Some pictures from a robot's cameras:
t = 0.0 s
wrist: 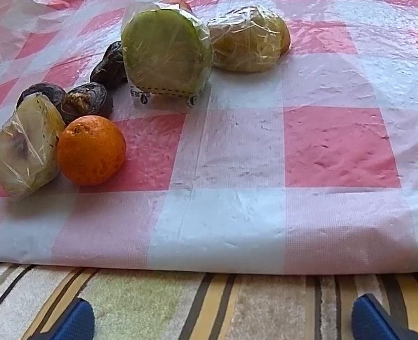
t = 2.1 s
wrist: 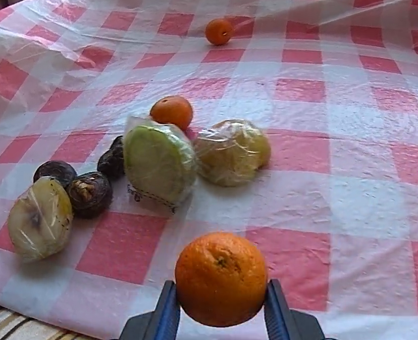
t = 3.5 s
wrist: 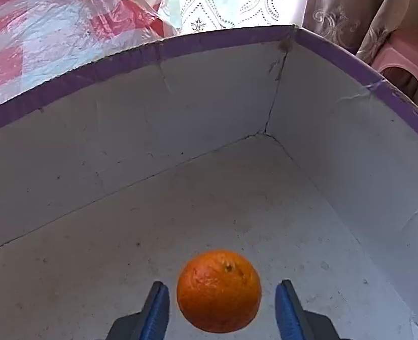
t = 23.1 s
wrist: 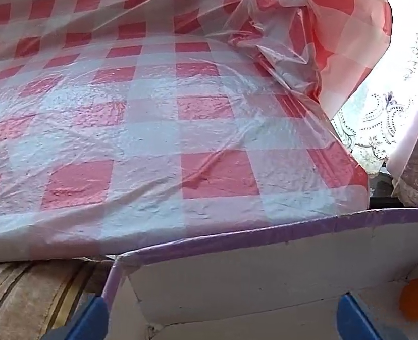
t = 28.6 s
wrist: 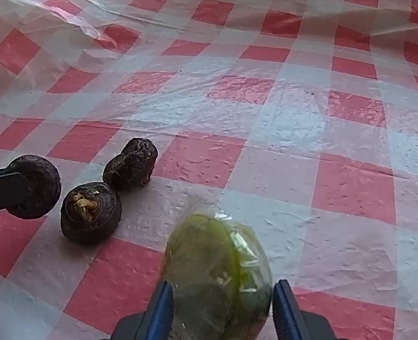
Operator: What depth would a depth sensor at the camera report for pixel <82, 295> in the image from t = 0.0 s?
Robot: Around 12.0 cm
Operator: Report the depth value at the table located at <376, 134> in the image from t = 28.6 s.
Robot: Around 23.5 cm
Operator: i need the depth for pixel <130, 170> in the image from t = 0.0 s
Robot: Around 16.7 cm
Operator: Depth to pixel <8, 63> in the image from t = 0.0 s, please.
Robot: Around 34.7 cm
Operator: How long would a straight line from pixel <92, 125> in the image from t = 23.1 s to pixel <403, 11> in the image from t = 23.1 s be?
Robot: Around 91.0 cm
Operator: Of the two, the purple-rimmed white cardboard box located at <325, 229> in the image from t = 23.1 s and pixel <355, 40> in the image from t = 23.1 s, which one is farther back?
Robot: Pixel <355, 40> in the image from t = 23.1 s
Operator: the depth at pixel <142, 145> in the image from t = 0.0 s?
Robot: Around 17.7 cm
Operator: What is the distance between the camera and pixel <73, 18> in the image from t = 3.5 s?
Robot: Around 22.3 cm
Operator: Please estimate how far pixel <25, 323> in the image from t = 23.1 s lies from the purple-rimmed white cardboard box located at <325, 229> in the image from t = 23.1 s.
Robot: Around 20.8 cm
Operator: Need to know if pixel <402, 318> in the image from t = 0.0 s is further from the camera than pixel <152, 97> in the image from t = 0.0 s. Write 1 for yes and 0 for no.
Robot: 0
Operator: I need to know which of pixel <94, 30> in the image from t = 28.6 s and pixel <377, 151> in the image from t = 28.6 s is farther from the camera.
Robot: Pixel <94, 30> in the image from t = 28.6 s
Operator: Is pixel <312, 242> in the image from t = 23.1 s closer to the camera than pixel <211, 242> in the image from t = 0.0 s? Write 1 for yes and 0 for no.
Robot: 0
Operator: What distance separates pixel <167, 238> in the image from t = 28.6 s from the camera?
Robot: Around 17.6 cm
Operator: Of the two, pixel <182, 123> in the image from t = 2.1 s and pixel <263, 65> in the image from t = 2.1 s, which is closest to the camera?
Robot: Pixel <182, 123> in the image from t = 2.1 s
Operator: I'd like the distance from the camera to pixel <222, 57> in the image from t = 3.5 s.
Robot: Around 20.6 cm
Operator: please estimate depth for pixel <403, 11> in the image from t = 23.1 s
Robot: Around 70.7 cm
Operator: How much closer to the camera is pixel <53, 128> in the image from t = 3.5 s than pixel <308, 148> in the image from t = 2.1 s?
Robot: 7.8 cm
